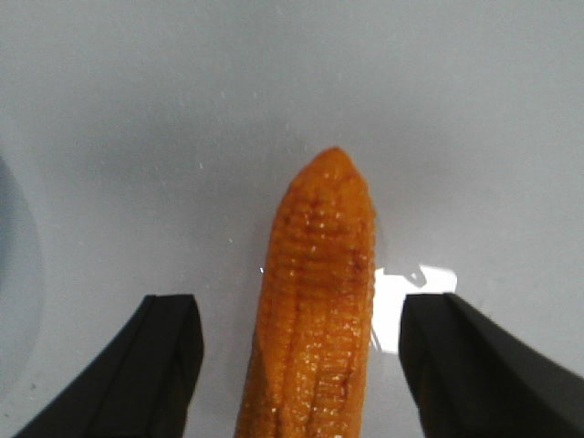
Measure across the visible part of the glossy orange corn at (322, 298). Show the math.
Real size ≈ 3.9 cm
Edges: (262, 288), (371, 307)
Apparent size = √((371 - 262)² + (307 - 288)²) = 111 px
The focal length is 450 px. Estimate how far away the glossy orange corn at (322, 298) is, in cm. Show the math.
Distance = focal length · real size / apparent size = 450 · 3.9 / 111 = 15.8 cm
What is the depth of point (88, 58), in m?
0.19
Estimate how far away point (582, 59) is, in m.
0.18
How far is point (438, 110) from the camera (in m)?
0.18
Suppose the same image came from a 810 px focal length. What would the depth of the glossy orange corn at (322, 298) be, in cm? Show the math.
Distance = focal length · real size / apparent size = 810 · 3.9 / 111 = 28.5 cm
